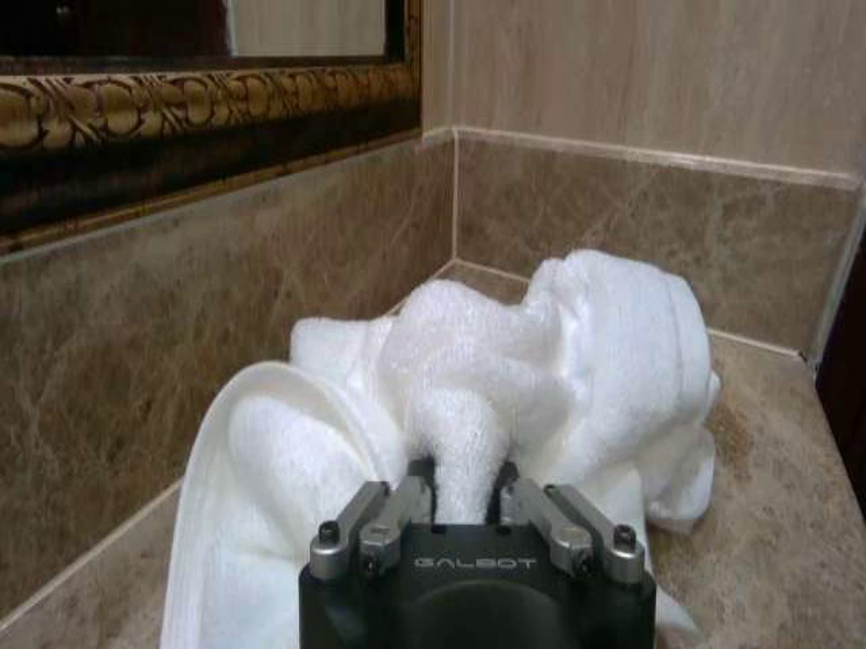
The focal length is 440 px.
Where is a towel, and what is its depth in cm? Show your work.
Position in the image: (585, 384)
Edges: (177, 516), (711, 366)
Span in pixels = sqrt((711 - 177)**2 + (516 - 366)**2) = 555 px
Actual span ~ 26.4 cm
Depth = focal length * actual span / span in pixels = 440 * 26.4 / 555 = 20.9 cm
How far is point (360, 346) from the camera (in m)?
0.22
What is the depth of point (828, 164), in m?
0.37
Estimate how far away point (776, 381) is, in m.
0.37
